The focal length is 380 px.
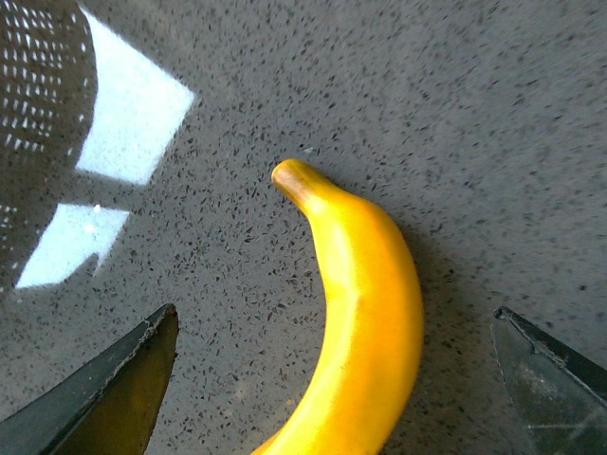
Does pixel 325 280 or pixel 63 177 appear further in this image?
pixel 63 177

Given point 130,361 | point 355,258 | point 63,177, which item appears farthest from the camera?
point 63,177

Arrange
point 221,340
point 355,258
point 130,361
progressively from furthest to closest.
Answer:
point 221,340 → point 355,258 → point 130,361

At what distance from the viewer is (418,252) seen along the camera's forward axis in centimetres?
16.5

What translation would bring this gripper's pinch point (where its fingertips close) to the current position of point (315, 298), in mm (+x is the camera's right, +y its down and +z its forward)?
(-2, 8, 74)

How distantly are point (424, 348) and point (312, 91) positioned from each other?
0.416ft

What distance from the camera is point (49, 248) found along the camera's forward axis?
20.6cm

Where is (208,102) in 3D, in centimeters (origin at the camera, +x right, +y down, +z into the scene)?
(-4.8, -6.5, 18.9)

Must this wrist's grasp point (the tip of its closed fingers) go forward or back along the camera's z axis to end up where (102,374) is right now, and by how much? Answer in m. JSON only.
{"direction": "back", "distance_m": 0.030}

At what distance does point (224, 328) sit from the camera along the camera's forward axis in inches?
7.21

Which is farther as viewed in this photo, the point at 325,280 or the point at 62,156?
the point at 62,156

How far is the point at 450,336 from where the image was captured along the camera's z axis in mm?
161

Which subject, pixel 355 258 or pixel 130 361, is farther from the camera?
pixel 355 258

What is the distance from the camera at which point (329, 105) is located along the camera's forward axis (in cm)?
17.5

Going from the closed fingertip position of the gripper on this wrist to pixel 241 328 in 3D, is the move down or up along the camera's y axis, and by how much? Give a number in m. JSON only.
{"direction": "down", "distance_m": 0.024}

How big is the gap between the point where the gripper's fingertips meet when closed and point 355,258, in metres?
0.043

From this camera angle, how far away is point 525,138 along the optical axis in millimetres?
157

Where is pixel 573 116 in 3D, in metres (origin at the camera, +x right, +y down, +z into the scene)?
(0.111, -0.048, 0.154)

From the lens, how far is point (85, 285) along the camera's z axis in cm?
20.0

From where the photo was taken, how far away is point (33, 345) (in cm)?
20.6

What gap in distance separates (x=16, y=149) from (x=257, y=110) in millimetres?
144

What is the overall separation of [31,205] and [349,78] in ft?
0.609

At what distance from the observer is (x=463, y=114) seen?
16.3 cm

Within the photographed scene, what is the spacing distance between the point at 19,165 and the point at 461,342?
249 mm

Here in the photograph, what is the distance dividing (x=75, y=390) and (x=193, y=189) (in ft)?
0.436

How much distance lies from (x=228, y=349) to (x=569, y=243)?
15.7 cm

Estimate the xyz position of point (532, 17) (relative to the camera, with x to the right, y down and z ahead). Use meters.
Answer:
(0.097, -0.091, 0.158)
